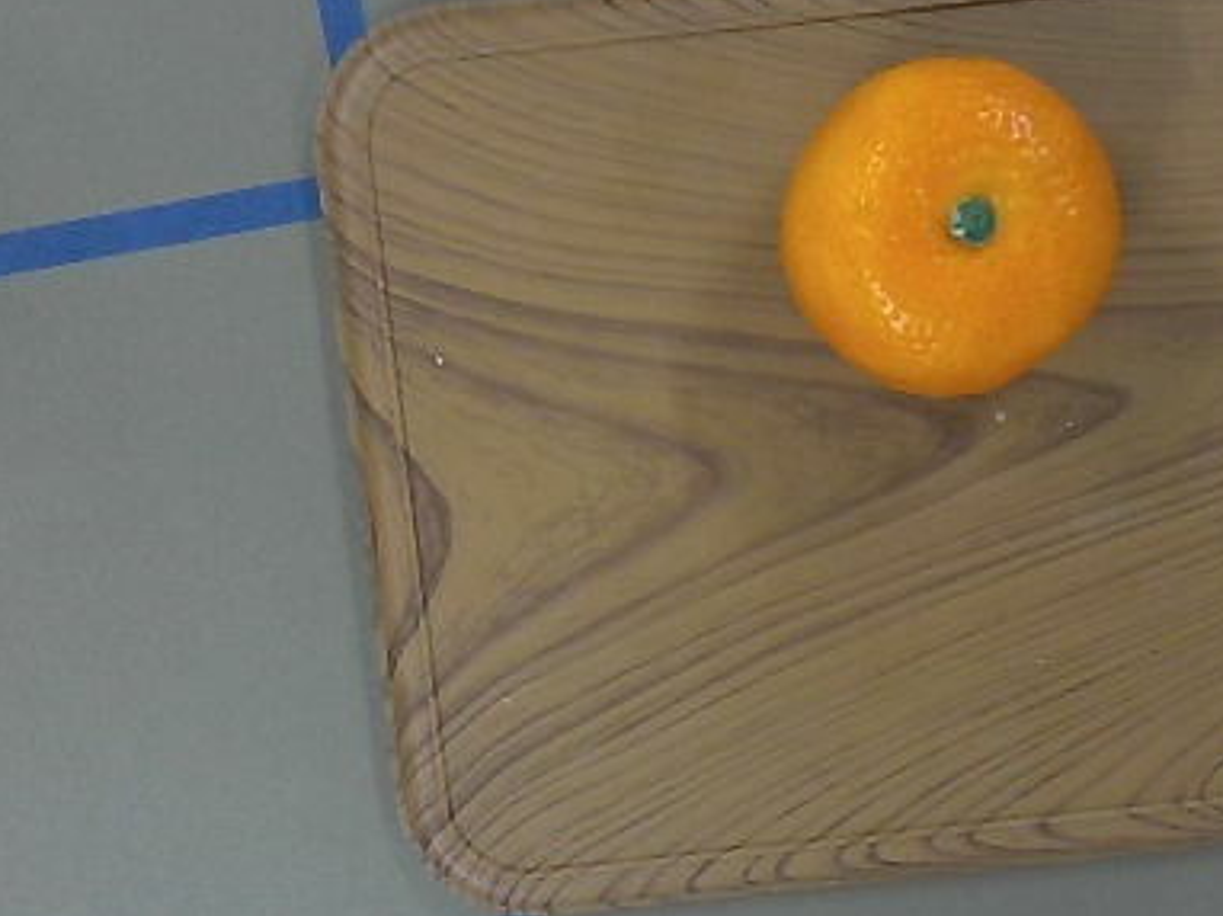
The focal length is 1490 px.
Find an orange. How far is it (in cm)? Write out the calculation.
Pixel: (955, 206)
Opposite edges: (821, 330), (1077, 117)
Span in the image = √((1077 − 821)² + (330 − 117)²) = 333 px
True span ≈ 6.7 cm
Distance from the camera = focal length × true span ÷ span in the image = 1490 × 6.7 ÷ 333 = 30.0 cm
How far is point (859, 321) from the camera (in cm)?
29.9
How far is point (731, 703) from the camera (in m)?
0.350
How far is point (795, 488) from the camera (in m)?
0.348
